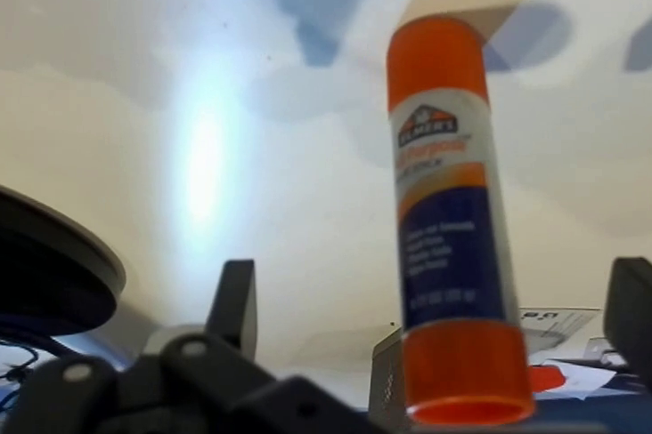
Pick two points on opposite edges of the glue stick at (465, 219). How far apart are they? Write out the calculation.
Actual size ≈ 2.5 cm
Endpoints: (398, 230), (503, 214)
Size in pixels = sqrt((503 - 398)^2 + (230 - 214)^2) = 106 px
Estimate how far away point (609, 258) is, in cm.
31.4
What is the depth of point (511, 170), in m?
0.247
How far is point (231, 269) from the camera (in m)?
0.148
